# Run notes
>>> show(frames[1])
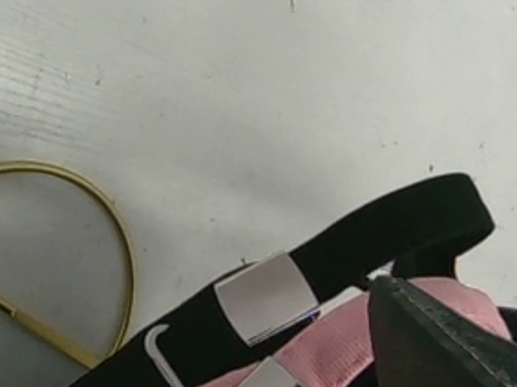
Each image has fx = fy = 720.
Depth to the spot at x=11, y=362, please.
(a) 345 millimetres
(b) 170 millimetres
(a)
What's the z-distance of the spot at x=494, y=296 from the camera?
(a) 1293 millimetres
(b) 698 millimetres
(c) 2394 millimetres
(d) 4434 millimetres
(b)
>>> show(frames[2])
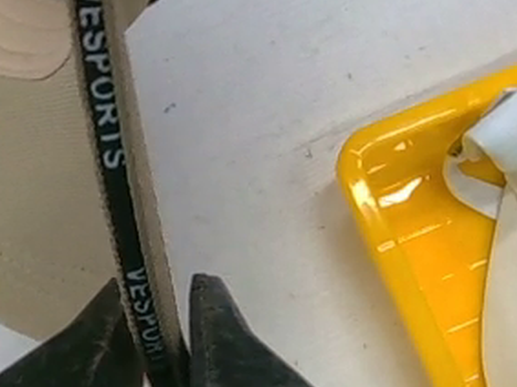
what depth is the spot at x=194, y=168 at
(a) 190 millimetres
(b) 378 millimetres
(b)
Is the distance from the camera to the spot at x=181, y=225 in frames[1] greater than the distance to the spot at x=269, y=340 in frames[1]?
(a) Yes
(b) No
(a)
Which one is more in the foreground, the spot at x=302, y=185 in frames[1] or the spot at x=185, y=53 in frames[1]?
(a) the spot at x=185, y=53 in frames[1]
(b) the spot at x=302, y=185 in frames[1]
(a)
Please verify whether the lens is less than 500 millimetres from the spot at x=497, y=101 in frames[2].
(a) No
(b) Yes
(b)
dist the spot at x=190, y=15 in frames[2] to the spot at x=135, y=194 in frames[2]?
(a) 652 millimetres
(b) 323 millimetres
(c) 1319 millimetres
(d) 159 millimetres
(b)
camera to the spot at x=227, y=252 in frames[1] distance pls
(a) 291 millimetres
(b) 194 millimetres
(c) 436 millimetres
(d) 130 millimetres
(c)
